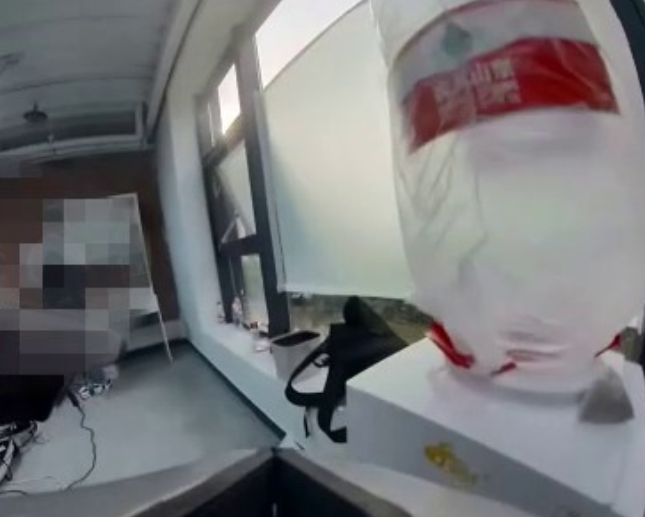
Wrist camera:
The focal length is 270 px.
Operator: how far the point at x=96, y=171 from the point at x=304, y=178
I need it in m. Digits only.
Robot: 2.78
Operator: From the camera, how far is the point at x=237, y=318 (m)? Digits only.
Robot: 2.18
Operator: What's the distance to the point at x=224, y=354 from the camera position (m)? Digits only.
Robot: 1.78
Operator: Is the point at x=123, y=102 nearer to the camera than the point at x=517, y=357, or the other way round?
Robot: point at x=517, y=357
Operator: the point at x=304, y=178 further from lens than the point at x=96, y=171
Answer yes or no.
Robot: No.
